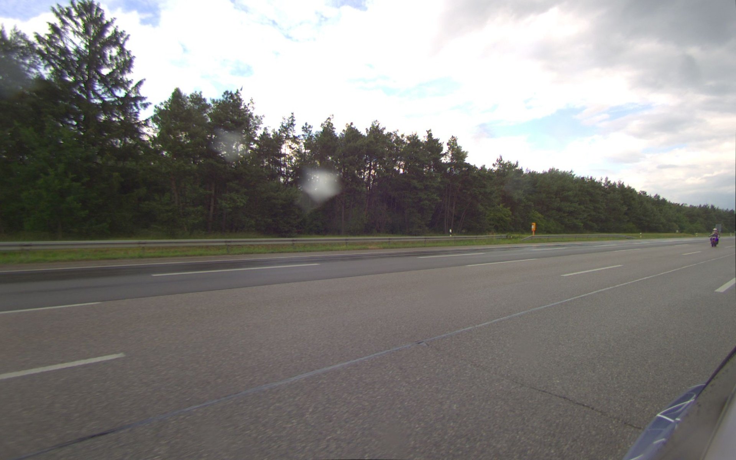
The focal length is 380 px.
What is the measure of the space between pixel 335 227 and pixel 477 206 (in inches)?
927

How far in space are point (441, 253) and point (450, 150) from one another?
41640 millimetres

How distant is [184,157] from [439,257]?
1996 centimetres

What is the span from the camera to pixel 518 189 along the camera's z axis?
67787mm

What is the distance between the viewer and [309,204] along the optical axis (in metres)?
43.0

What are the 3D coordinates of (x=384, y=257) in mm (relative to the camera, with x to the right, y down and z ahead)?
(999, 1404, 17745)

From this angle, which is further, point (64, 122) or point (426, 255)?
point (64, 122)

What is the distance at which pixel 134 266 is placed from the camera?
43.6 feet

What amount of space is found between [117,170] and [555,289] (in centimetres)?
2842

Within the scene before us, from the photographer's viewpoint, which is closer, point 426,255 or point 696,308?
point 696,308

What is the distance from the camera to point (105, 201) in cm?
2803

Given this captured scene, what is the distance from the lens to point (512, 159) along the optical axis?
234 ft

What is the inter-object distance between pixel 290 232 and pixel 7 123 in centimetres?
2027

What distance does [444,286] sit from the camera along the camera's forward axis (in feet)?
30.9

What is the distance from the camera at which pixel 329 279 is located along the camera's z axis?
1053 centimetres

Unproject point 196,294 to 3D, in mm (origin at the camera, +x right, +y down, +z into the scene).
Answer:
(-3540, 1410, 8106)

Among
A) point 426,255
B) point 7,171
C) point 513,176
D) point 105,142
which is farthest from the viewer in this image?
point 513,176

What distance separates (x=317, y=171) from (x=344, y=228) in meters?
6.44

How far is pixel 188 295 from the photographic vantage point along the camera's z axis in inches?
318

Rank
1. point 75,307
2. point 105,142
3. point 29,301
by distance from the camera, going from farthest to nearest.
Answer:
1. point 105,142
2. point 29,301
3. point 75,307

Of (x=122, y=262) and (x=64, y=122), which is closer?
(x=122, y=262)

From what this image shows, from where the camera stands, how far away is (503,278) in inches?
431

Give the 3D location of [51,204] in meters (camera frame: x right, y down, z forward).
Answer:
(-18.65, -1.22, 22.80)
